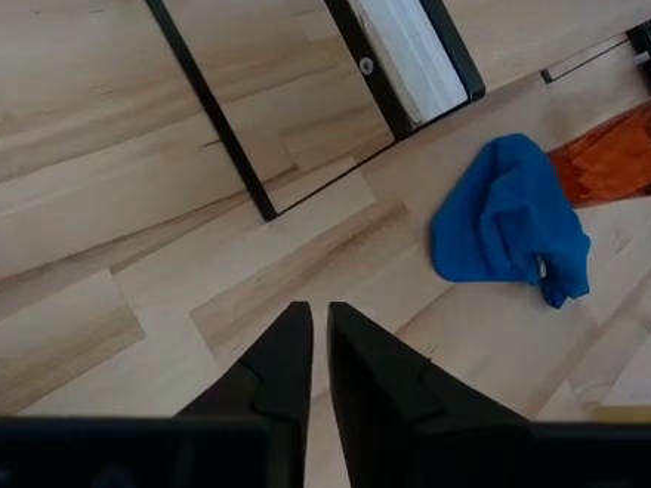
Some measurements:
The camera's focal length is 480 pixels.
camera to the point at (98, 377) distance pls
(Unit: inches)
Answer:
Somewhere near 10.2in.
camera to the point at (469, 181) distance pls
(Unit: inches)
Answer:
Somewhere near 17.8in.
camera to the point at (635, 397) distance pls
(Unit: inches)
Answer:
Somewhere near 20.6in.
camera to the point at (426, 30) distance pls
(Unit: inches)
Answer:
Somewhere near 7.6in.
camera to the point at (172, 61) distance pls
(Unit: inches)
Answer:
Somewhere near 12.8in.
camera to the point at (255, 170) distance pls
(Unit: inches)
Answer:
Somewhere near 13.4in.
